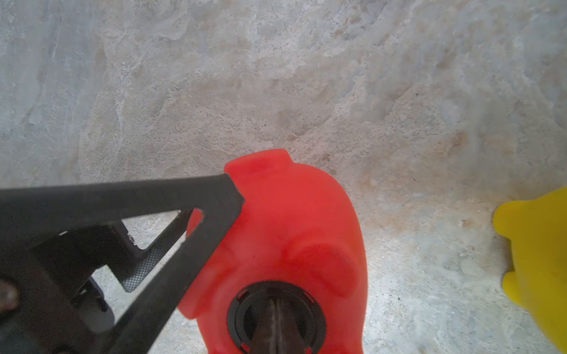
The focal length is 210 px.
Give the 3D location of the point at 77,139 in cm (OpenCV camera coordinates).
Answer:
(-22.1, -3.7, 21.4)

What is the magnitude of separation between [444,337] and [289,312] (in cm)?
17.2

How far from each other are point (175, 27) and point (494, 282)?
35.3 centimetres

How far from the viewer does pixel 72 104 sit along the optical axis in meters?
0.217

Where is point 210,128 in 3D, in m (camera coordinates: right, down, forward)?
(-0.071, -0.043, 0.200)

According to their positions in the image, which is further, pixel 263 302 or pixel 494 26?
pixel 494 26

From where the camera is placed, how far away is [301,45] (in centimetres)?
19.5

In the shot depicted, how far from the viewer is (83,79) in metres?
0.217

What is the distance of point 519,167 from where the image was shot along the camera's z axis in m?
0.170

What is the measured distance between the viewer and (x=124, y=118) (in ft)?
0.688

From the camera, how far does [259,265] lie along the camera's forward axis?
0.084m

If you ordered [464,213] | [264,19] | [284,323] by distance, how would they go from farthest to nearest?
[264,19] > [464,213] > [284,323]

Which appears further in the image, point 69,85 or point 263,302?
point 69,85

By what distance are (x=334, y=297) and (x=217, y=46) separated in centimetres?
22.0

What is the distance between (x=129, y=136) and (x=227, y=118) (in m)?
0.106

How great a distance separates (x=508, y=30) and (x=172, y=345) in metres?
0.389

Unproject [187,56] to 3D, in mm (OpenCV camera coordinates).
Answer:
(-96, -111, 206)

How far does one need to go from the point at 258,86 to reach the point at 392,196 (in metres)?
0.150

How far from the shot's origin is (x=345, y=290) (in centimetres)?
8.6

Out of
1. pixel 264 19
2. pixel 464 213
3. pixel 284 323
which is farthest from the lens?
pixel 264 19

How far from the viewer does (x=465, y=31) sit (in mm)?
182

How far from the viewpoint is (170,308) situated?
0.221 ft
